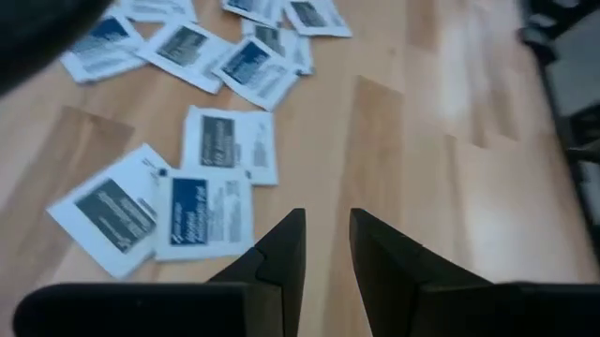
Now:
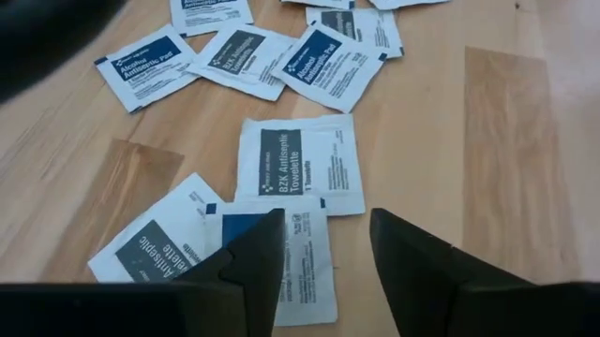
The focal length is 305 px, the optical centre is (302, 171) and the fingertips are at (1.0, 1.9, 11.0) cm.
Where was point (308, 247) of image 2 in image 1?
[237, 205]
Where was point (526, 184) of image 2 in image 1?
[379, 174]
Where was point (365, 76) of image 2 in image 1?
[284, 85]
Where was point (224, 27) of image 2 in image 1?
[170, 20]
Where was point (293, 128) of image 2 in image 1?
[228, 117]
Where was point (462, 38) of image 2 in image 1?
[354, 67]
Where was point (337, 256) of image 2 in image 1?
[256, 211]
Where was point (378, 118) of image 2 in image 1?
[291, 118]
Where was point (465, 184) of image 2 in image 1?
[343, 172]
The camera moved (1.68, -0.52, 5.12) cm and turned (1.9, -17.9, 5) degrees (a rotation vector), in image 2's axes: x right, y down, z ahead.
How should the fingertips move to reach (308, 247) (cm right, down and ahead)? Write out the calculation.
Same point in image 1: (237, 205)
Lens distortion: small
With the camera's turn undone = (237, 205) rotated by (-1.9, 17.9, -5) degrees = (337, 216)
Disparity in y = 216 - 247 = -31 px
Pixels from centre = 216 - 171 = 45 px
Depth = (focal length × move down - pixels from centre × move ahead) / disparity = (305 × (-0.52) - 45 × 5.12) / (-31) = (-158.6 - 230.4) / (-31) = -389 / (-31) = 12.5 cm
Right of the camera = (x - centre x) × depth / focal length = (308 - 302) × 12.5 / 305 = 0.2 cm
Down from the camera = (y - centre y) × depth / focal length = (247 - 171) × 12.5 / 305 = 3.1 cm
Offset = (right, down, depth) - fingertips = (0.2, 3.1, 12.5) - (1.0, 1.9, 11.0) = (-0.8, 1.2, 1.5) cm
Between the fingers? maybe
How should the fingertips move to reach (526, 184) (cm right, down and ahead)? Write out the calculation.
Same point in image 1: (379, 174)
Lens distortion: small
With the camera's turn undone = (379, 174) rotated by (-1.9, 17.9, -5) degrees = (493, 173)
Disparity in x = 493 - 526 = -33 px
Pixels from centre = 493 - 302 = 191 px
Depth = (focal length × move right - pixels from centre × move ahead) / disparity = (305 × 1.68 - 191 × 5.12) / (-33) = (512.4 - 977.92) / (-33) = -465.52 / (-33) = 14.1 cm
Right of the camera = (x - centre x) × depth / focal length = (526 - 302) × 14.1 / 305 = 10.4 cm
Down from the camera = (y - centre y) × depth / focal length = (184 - 171) × 14.1 / 305 = 0.6 cm
Offset = (right, down, depth) - fingertips = (10.4, 0.6, 14.1) - (1.0, 1.9, 11.0) = (9.4, -1.3, 3.1) cm
Between the fingers? no
